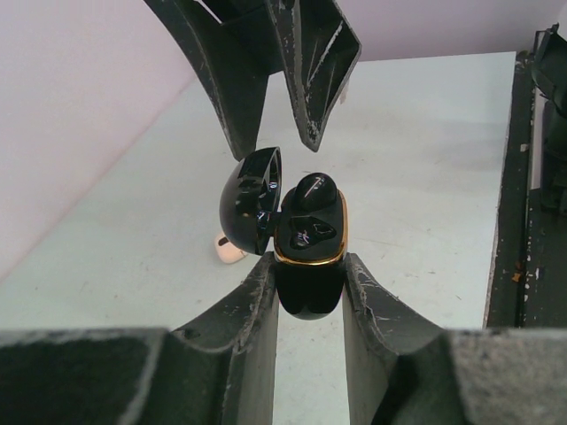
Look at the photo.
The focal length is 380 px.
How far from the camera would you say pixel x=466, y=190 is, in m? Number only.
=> 0.452
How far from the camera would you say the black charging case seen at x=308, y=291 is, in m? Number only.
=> 0.116
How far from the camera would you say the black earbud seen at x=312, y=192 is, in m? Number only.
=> 0.129
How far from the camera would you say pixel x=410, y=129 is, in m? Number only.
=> 0.562
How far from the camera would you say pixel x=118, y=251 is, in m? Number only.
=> 0.603
